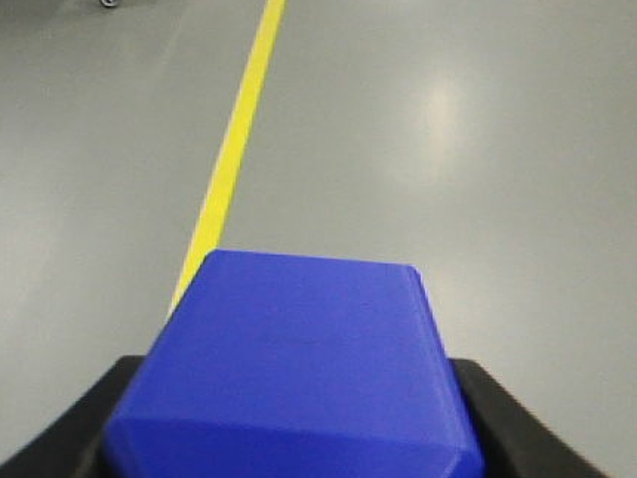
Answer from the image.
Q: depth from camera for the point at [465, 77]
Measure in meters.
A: approx. 2.06 m
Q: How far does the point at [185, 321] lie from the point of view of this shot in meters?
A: approx. 0.12 m
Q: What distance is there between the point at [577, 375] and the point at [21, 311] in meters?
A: approx. 1.04 m
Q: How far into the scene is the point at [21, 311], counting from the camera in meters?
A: approx. 1.39 m
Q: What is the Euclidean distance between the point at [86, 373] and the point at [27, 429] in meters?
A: approx. 0.13 m
